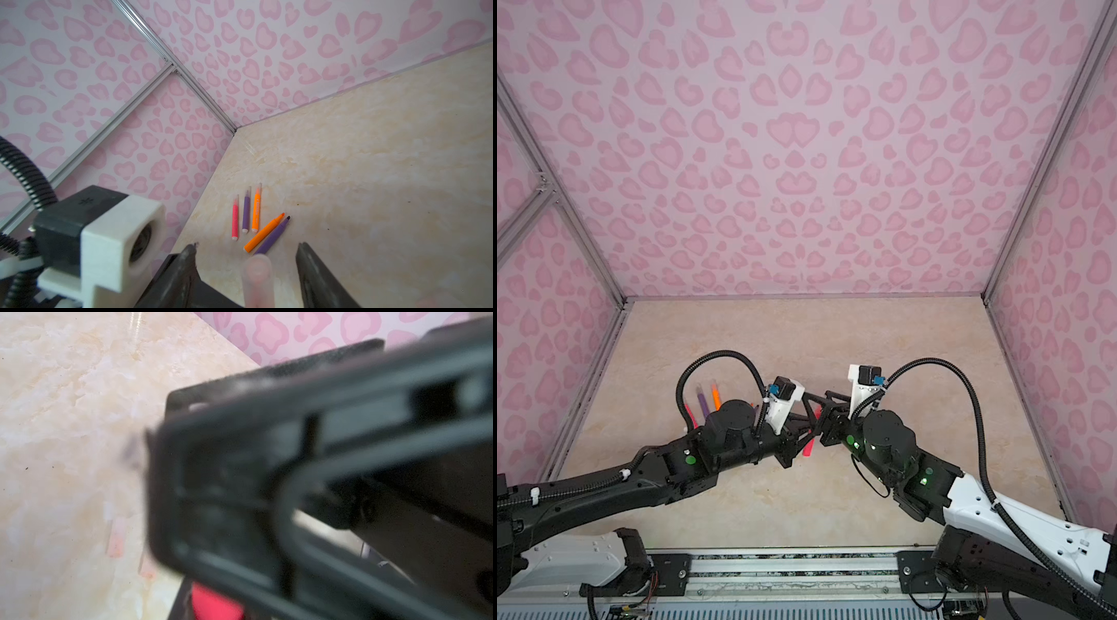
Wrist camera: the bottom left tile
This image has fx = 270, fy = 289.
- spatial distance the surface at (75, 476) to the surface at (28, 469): 0.047 meters
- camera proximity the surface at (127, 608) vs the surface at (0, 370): The surface at (127, 608)
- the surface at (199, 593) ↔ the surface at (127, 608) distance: 0.228 meters
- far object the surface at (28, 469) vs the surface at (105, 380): The surface at (105, 380)
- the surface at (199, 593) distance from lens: 0.072 meters
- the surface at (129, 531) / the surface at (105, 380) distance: 0.228 meters
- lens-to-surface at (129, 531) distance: 0.291 meters
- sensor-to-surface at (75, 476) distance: 0.293 meters
